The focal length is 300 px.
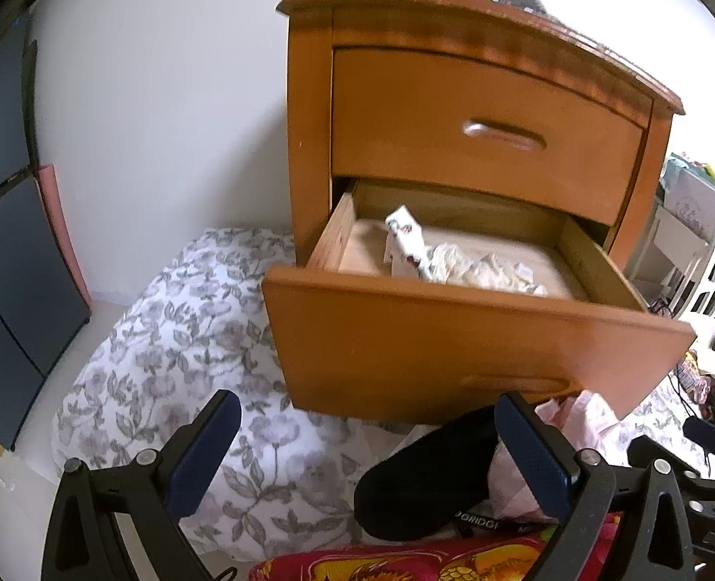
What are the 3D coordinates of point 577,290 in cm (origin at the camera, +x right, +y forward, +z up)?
(31.0, 34.4, 0.4)

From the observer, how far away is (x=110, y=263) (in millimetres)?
1021

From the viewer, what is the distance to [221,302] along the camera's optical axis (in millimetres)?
559

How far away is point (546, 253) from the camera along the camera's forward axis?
420mm

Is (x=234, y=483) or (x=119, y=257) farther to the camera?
(x=119, y=257)

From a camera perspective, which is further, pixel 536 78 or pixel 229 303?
pixel 229 303

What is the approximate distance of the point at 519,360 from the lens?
0.19 metres

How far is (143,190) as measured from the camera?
79.0 cm

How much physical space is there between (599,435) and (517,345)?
12.1 cm

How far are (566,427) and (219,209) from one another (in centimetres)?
91.8

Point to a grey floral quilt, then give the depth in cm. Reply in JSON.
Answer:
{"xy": [180, 342], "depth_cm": 47.2}

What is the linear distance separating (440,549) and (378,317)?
16.5 centimetres

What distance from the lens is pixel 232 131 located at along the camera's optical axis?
2.169 feet

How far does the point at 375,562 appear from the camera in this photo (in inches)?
5.05

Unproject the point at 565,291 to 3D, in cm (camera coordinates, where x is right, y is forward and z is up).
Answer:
(28.4, 34.2, 0.2)

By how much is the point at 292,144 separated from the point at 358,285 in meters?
0.22

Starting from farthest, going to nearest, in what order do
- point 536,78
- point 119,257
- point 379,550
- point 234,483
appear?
point 119,257
point 234,483
point 536,78
point 379,550

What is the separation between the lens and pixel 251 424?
36.7cm

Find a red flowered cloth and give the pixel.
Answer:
[417,579]

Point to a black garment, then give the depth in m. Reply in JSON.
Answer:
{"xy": [426, 480], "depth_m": 0.218}
